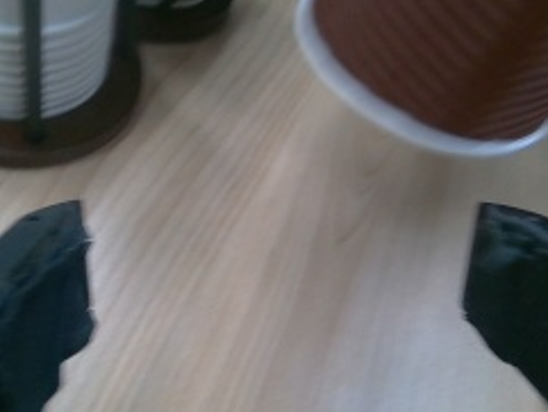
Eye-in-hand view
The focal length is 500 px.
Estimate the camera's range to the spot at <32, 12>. 13.9cm
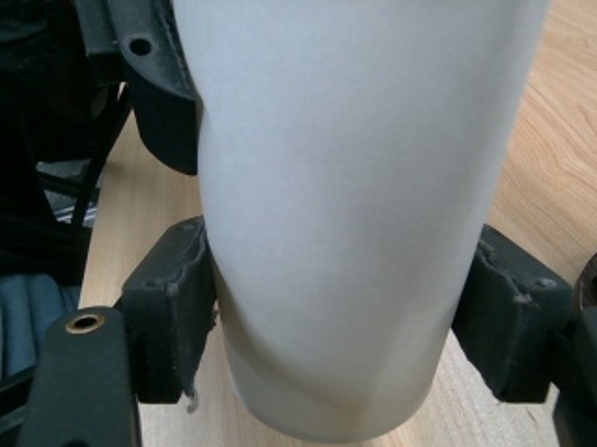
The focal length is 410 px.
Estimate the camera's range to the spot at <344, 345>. 7.3cm
